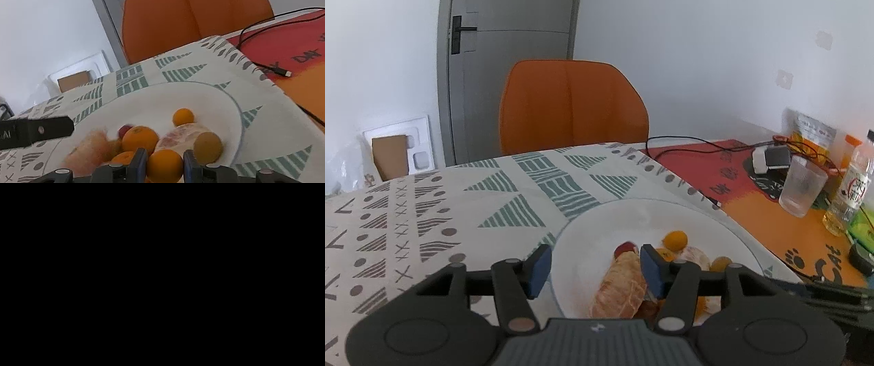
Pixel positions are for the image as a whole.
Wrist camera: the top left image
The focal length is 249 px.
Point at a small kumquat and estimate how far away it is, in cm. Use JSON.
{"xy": [182, 115], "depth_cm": 26.0}
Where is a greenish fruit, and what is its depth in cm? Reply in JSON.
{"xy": [208, 146], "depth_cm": 20.4}
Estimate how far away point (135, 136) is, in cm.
23.4
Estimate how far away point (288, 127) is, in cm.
21.4
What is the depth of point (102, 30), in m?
1.63
